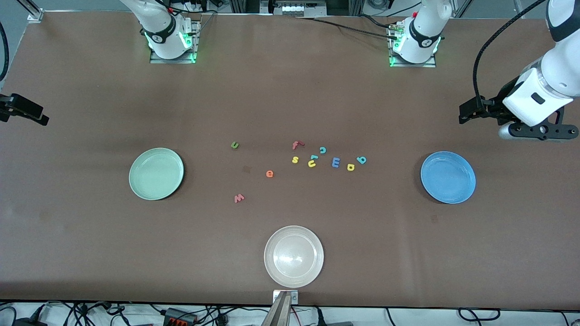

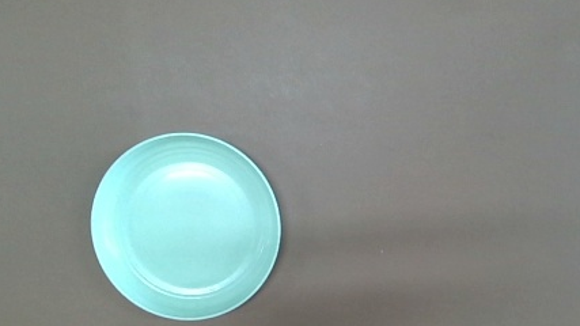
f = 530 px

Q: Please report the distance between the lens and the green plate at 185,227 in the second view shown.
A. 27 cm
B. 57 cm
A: B
